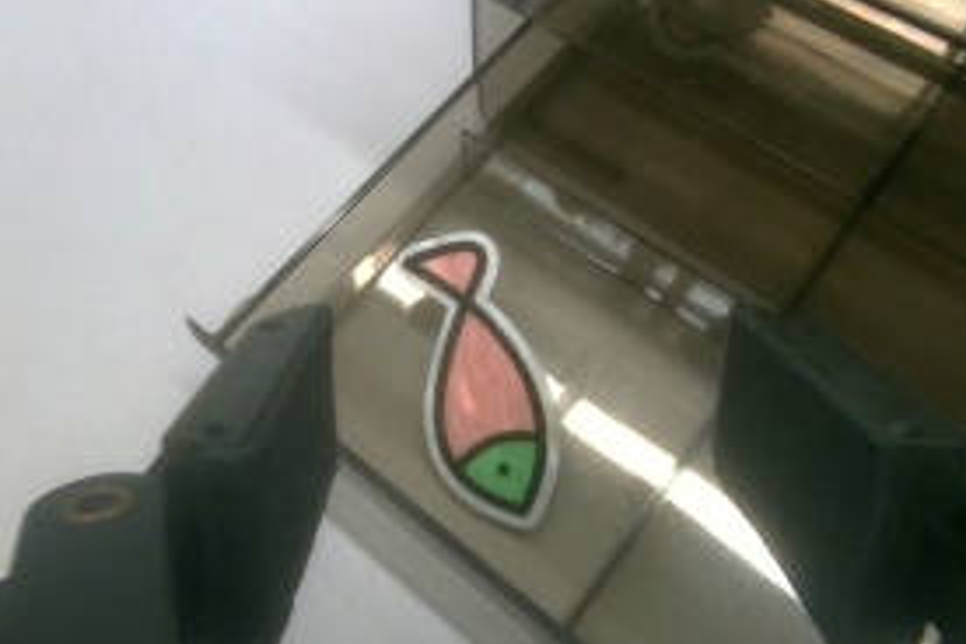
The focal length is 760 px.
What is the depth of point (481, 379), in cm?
15.3
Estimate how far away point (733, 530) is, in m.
0.139
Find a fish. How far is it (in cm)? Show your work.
Pixel: (484, 379)
Edge pixels: (450, 234), (508, 526)
Size in pixels = √((508 − 450)² + (526 − 234)²) = 298 px
Real size ≈ 6.3 cm
Depth = focal length × real size / size in pixels = 760 × 6.3 / 298 = 16.1 cm
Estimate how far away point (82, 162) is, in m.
0.183
